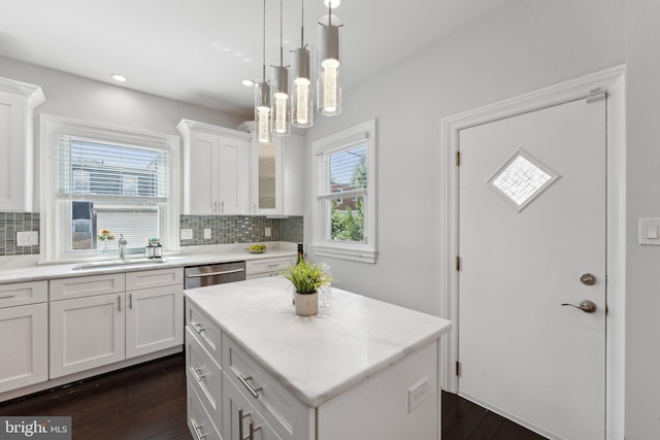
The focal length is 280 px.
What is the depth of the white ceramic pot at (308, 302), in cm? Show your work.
Edge pixels: (306, 293), (306, 316)
Real size ≈ 10.6 cm
Apparent size = 316 − 293 = 23 px
Depth = focal length × real size / apparent size = 280 × 10.6 / 23 = 129.0 cm
